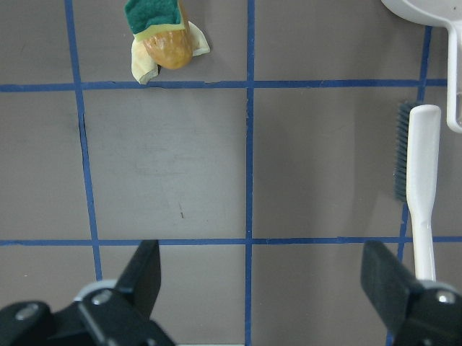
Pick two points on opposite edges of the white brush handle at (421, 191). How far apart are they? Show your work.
True span ≈ 3.7 cm
Endpoints: (406, 191), (434, 192)
Apparent span = √((434 − 406)² + (192 − 191)²) = 28 px
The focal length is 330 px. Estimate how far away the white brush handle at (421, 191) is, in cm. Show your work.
Distance from the camera = focal length × true span ÷ apparent span = 330 × 3.7 ÷ 28 = 43.6 cm
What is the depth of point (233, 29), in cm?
44.9
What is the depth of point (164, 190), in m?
0.488
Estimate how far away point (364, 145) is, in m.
0.479
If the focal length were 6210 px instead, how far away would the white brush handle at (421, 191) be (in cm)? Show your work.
Distance from the camera = focal length × true span ÷ apparent span = 6210 × 3.7 ÷ 28 = 820.6 cm
